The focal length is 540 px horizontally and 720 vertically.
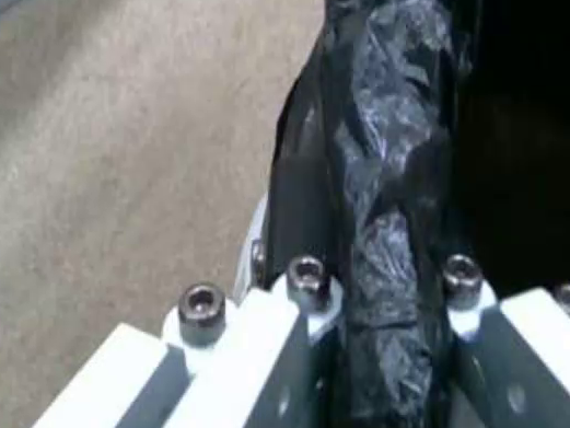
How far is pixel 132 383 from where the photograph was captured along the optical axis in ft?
0.250

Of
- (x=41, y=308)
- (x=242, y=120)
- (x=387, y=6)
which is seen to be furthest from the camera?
(x=242, y=120)

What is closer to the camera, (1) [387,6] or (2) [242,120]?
(1) [387,6]

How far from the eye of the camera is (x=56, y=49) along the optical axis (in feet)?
1.715

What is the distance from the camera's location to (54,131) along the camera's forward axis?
491mm

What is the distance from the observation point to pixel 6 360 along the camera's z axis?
0.418 m

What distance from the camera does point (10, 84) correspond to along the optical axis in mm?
502

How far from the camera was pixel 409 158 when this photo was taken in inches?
3.86

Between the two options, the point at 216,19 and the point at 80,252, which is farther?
the point at 216,19

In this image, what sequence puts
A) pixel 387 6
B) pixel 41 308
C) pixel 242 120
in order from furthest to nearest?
pixel 242 120 > pixel 41 308 > pixel 387 6

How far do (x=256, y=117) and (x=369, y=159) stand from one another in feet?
1.411

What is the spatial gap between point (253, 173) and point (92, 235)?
146mm

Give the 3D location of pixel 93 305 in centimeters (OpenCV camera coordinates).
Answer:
(-15.3, 5.5, 44.0)

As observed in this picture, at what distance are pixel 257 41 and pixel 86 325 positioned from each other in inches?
10.57

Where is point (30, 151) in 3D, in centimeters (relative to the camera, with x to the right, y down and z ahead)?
(-22.7, -4.2, 48.1)

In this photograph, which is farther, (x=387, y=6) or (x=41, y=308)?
(x=41, y=308)

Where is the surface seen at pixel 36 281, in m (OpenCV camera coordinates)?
(-0.200, 0.040, 0.442)

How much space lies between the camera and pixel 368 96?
103mm

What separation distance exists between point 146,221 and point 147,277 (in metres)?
0.040

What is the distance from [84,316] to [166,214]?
0.092m

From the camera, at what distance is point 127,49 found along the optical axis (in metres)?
0.533

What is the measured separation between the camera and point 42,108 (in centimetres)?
49.7
